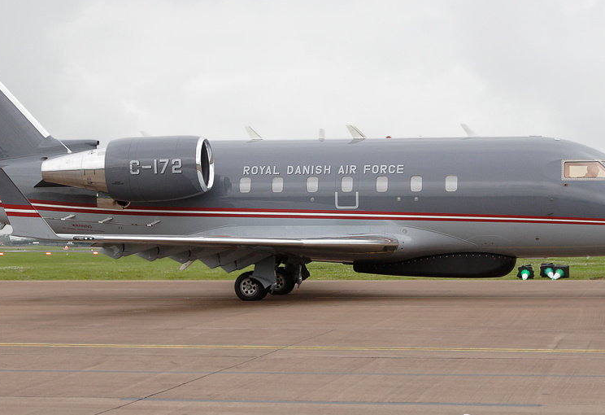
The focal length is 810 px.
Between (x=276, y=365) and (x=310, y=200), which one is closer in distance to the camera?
(x=276, y=365)

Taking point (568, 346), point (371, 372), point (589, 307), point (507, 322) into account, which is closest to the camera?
point (371, 372)

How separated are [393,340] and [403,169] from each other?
7820 millimetres

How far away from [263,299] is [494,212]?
6004 mm

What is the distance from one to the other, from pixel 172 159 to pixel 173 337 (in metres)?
7.11

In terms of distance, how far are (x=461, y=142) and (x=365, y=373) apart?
37.9ft

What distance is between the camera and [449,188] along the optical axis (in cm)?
1939

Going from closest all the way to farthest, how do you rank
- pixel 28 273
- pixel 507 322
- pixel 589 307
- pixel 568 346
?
pixel 568 346
pixel 507 322
pixel 589 307
pixel 28 273

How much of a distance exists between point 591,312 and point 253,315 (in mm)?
6644

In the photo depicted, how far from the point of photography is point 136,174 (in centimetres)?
1950

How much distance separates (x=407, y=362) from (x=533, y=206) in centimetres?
973

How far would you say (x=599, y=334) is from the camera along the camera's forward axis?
1308cm

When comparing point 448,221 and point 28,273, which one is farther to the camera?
point 28,273

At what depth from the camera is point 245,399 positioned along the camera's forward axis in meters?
8.22

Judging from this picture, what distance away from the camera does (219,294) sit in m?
22.2

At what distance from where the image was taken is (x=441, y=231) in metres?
19.4

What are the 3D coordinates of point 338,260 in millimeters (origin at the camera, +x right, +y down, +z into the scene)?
(877, 1299, 20059)

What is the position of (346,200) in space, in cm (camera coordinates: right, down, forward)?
(104, -17, 1978)

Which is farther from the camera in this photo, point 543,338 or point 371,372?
point 543,338

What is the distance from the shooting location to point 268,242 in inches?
715

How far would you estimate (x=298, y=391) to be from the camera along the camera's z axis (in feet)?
28.3

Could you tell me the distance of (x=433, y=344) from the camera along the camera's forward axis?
39.6ft

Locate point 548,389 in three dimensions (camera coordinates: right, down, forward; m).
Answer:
(2.55, 1.88, 8.70)
